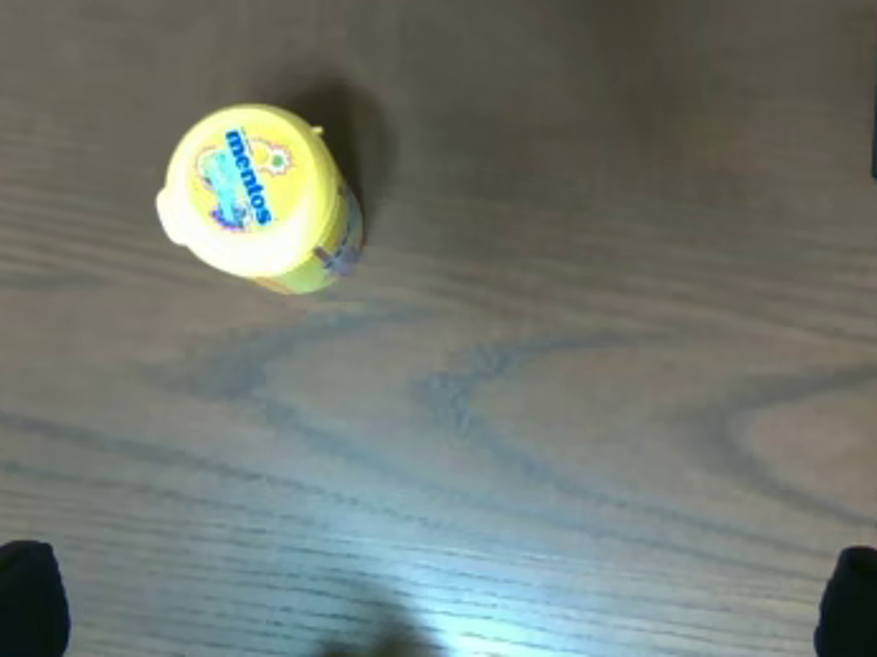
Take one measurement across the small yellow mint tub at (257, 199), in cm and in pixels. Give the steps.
Actual size ≈ 5.3 cm
Edge pixels: (232, 272), (306, 125)
Apparent size = √((306 - 232)² + (272 - 125)²) = 165 px
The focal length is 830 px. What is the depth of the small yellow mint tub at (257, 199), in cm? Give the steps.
Distance = focal length × actual size / apparent size = 830 × 5.3 / 165 = 26.7 cm
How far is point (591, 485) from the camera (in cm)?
34.0
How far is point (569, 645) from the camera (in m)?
0.334
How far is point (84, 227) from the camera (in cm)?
35.9
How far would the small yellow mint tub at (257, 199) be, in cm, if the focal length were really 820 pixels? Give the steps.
Distance = focal length × actual size / apparent size = 820 × 5.3 / 165 = 26.3 cm
